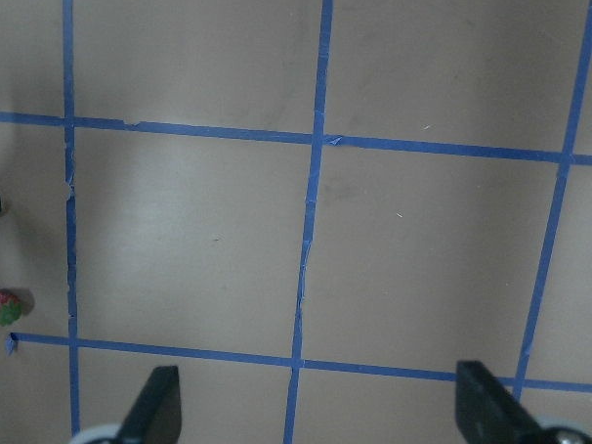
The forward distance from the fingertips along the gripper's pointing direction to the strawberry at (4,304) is 29.7 cm.
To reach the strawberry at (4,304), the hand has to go left.
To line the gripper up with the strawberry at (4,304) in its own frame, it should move 30.0 cm to the left and 7.1 cm down.
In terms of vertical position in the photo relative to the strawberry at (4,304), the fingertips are further down.
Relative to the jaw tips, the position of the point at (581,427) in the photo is lower.
